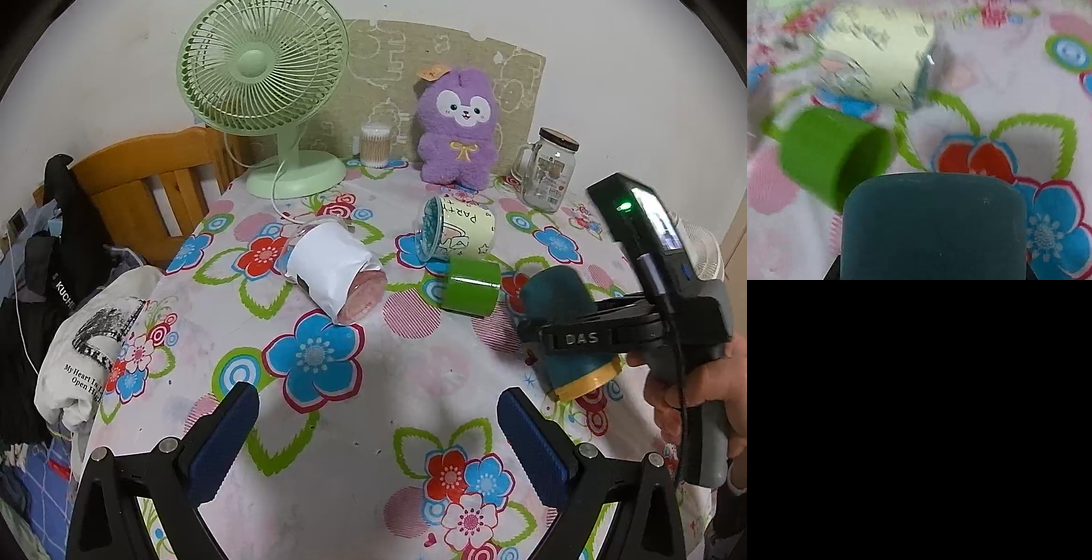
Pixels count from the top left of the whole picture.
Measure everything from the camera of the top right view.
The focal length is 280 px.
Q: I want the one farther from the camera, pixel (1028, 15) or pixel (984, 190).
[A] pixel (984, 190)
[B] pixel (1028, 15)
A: [B] pixel (1028, 15)
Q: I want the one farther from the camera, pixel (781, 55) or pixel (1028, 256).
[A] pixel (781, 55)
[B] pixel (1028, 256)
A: [A] pixel (781, 55)
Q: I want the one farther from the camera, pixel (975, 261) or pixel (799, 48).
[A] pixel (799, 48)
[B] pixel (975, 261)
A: [A] pixel (799, 48)
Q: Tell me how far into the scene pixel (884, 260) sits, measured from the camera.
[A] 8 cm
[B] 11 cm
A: [A] 8 cm
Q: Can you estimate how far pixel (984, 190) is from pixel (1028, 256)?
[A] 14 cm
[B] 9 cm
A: [B] 9 cm
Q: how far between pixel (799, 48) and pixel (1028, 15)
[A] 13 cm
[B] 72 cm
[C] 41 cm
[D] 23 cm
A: [D] 23 cm
